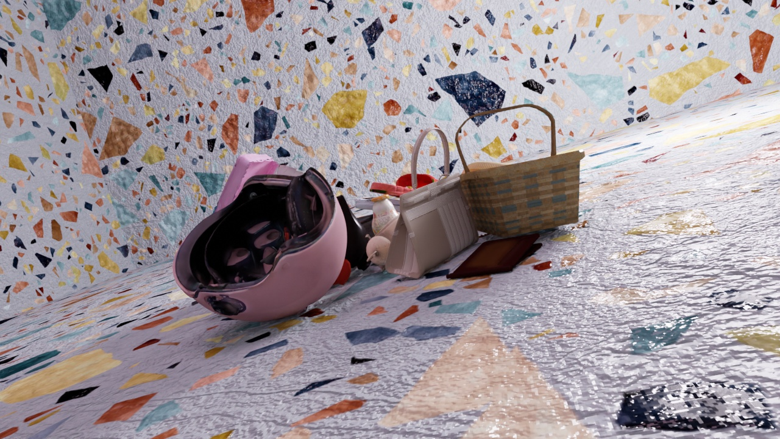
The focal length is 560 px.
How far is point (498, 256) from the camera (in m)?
0.725
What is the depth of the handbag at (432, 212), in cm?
82.9
